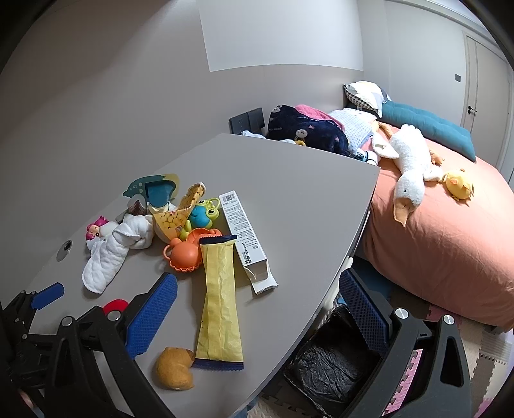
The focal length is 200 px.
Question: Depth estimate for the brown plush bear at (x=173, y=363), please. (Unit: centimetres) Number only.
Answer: 12.7

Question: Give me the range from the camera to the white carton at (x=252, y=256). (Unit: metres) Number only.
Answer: 0.210

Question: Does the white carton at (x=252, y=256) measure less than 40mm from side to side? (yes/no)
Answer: Yes

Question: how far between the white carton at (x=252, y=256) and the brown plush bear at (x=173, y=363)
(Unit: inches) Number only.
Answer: 5.5

